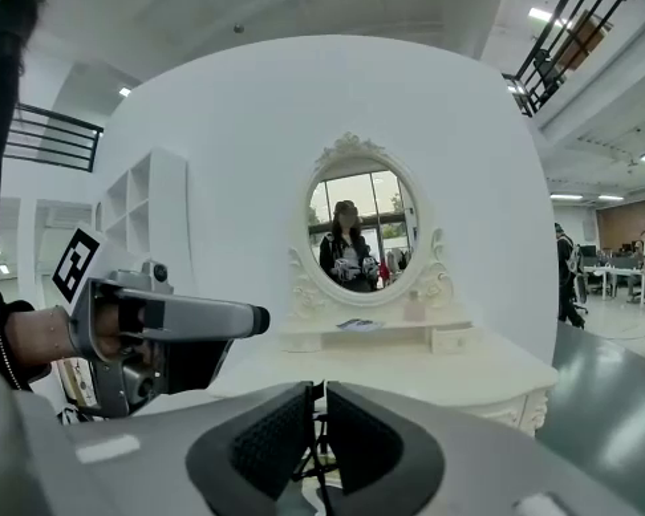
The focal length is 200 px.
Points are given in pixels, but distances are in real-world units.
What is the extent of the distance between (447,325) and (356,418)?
657 millimetres

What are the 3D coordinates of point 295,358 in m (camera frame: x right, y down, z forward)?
(-0.099, 0.364, 0.665)

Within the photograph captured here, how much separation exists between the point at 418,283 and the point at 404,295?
0.239 feet

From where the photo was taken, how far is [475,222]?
0.682 metres

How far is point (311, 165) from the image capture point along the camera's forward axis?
2.816ft

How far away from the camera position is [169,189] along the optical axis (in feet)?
3.270

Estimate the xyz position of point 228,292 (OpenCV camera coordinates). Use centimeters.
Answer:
(-50.0, 17.7, 100.1)

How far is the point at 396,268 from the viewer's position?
2.572 feet

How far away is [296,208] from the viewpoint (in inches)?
33.56

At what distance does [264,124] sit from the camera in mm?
943

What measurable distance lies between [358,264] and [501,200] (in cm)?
66.1

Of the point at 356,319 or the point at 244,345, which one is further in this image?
the point at 244,345

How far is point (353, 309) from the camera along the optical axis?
78.4 cm

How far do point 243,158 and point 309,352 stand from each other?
0.996m

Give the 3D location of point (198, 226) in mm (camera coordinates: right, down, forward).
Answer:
(-728, -202, 1079)

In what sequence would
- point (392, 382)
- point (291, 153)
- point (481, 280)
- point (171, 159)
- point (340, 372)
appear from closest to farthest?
point (392, 382), point (340, 372), point (481, 280), point (291, 153), point (171, 159)

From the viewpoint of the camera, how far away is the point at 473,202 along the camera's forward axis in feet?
2.250

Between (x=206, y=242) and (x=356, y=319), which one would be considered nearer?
(x=356, y=319)

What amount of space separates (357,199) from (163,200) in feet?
3.440

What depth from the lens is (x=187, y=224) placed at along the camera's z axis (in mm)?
1104

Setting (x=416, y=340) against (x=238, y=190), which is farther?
(x=238, y=190)

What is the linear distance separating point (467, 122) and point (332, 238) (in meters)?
0.803

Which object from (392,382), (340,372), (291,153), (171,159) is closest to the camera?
(392,382)
